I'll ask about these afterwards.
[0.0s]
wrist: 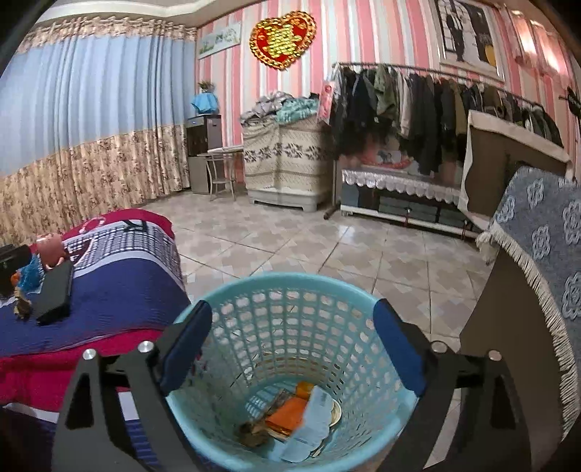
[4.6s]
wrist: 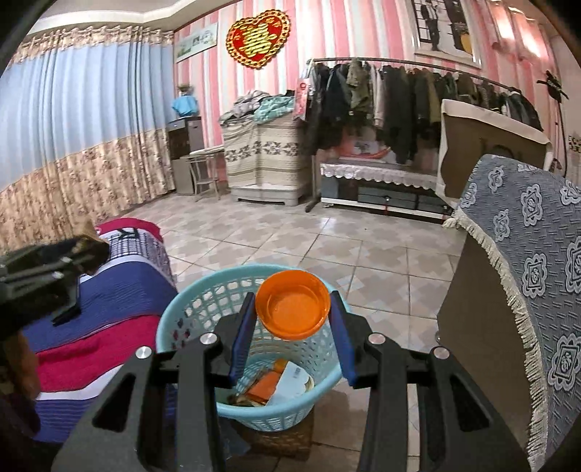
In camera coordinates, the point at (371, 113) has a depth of 1.43 m.
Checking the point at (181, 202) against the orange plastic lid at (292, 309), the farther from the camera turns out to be the point at (181, 202).
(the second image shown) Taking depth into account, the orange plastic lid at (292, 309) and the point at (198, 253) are 1.41 m apart.
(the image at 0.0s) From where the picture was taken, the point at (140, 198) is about 2.31 m away.
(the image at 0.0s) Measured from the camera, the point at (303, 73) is 1.87 m away.
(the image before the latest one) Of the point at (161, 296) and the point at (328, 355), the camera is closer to the point at (161, 296).
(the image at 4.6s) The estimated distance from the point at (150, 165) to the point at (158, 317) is 2.91 m.
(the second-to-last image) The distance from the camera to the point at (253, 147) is 1.96 m.
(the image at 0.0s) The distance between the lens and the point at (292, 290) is 0.30 m.
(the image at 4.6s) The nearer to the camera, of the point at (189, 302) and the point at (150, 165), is the point at (189, 302).
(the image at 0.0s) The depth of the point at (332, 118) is 1.51 m.
